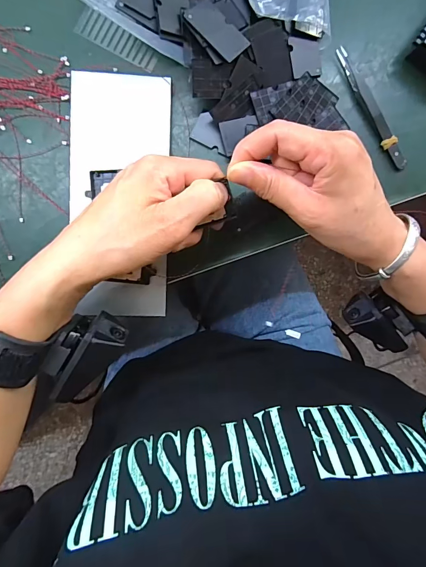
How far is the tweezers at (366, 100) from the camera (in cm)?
31.0
